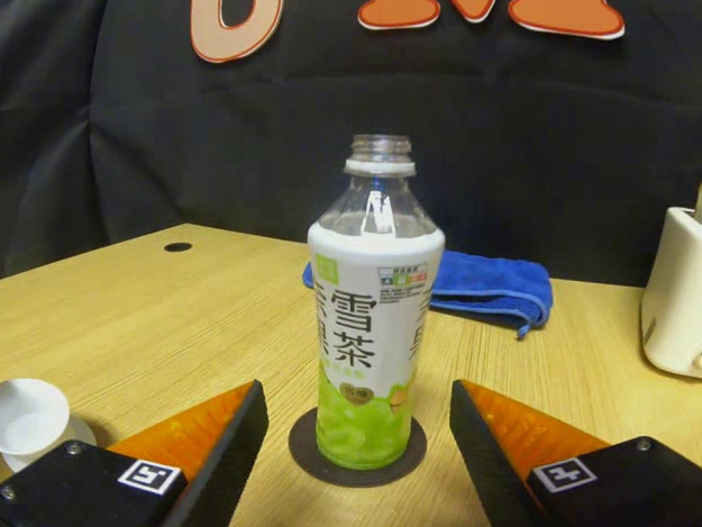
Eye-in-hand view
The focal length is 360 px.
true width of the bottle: 1.8 inches
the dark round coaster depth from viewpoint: 7.0 inches
